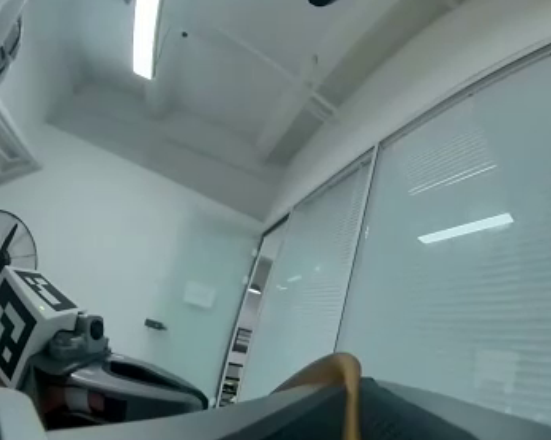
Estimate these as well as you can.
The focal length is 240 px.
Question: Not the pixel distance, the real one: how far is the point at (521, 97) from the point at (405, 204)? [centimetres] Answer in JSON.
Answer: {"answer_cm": 55.8}

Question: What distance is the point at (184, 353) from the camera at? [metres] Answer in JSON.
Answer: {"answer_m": 2.287}

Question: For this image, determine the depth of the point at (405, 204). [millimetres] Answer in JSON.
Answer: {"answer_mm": 803}

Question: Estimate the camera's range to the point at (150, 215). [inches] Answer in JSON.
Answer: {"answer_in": 103.0}

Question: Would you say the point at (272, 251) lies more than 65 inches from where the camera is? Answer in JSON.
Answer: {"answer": true}

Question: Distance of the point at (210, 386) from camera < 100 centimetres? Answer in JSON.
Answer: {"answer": false}

